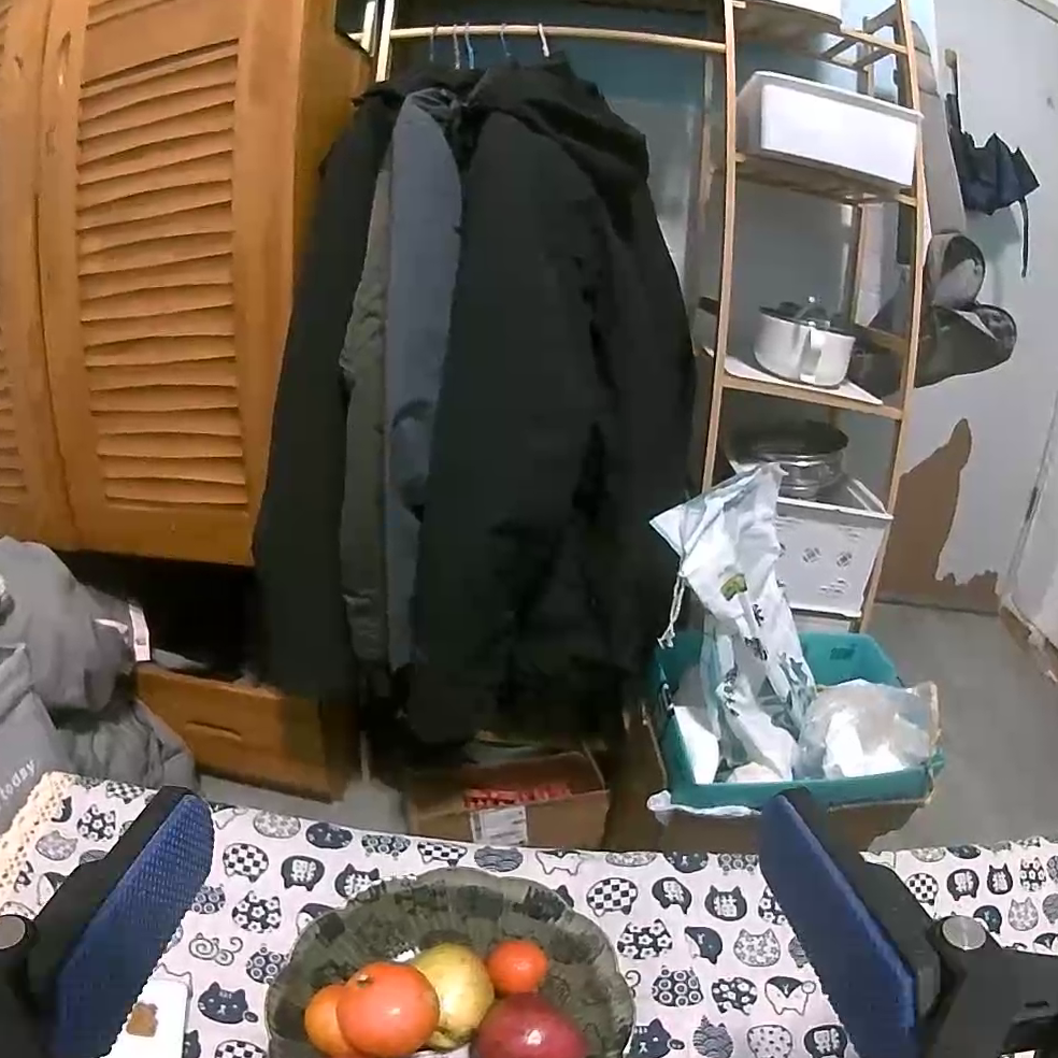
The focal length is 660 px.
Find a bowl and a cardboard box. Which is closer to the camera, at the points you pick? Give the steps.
Bowl: pixel (392, 919), depth ≈ 48.1 cm
Cardboard box: pixel (548, 803), depth ≈ 86.9 cm
Depths: 48.1 < 86.9
Answer: bowl
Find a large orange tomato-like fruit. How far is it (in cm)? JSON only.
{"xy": [387, 1006], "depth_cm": 32.6}
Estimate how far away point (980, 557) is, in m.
1.614
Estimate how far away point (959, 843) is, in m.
0.954
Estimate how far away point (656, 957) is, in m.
0.430
